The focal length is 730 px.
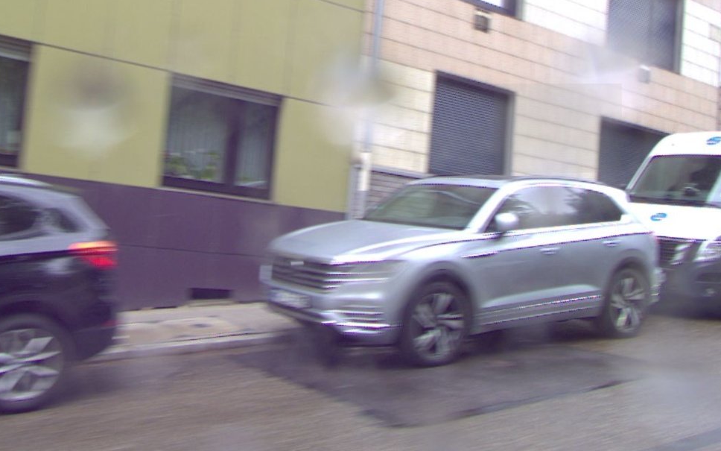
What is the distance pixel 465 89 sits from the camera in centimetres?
1203

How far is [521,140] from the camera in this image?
12.7 metres

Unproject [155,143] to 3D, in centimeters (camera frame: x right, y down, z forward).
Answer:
(-246, -94, 854)

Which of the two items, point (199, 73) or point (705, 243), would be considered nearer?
point (199, 73)

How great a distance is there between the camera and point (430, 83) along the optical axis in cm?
1153

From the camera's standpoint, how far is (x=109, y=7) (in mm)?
8101

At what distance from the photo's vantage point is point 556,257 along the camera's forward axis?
785 cm

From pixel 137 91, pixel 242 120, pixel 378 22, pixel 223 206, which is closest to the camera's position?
pixel 137 91

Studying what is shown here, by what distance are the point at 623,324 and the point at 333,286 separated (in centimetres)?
388

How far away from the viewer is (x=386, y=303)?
6.46 meters

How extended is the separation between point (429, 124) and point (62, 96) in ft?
19.0

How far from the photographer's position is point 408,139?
11.1 meters

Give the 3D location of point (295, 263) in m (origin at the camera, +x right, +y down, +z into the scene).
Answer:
(-0.62, 0.34, 6.88)

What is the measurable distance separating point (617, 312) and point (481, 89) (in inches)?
191

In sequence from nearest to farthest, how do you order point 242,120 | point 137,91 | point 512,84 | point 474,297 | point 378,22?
point 474,297, point 137,91, point 242,120, point 378,22, point 512,84

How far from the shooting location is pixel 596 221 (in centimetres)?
854

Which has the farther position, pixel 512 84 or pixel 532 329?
pixel 512 84

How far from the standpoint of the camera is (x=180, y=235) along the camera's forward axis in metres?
8.78

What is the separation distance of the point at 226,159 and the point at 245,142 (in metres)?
0.64

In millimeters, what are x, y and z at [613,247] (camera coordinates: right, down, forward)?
(2667, 207, 8500)

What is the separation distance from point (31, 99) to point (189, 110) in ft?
7.41

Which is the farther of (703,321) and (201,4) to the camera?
(703,321)

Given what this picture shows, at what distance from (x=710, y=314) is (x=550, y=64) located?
4.86 meters
